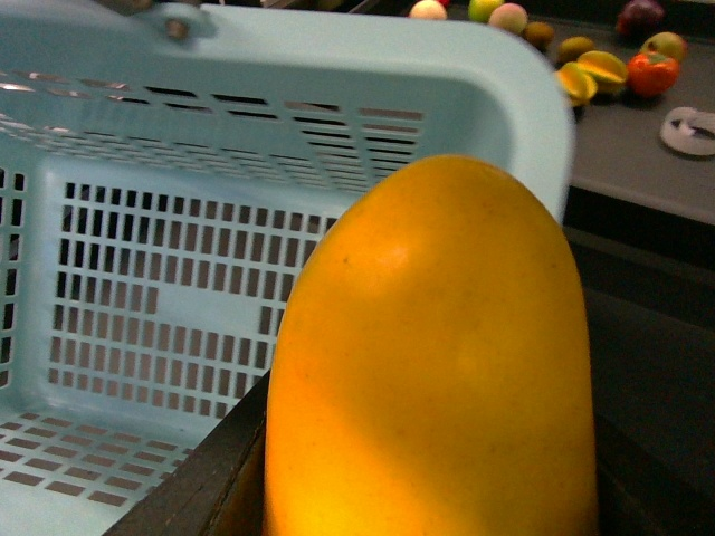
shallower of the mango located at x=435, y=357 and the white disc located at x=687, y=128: The mango.
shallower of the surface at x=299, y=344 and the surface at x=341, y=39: The surface at x=299, y=344.
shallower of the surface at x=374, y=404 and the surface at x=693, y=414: The surface at x=374, y=404.
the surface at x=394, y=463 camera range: 6.0 centimetres.
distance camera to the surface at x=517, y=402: 6.1 centimetres.
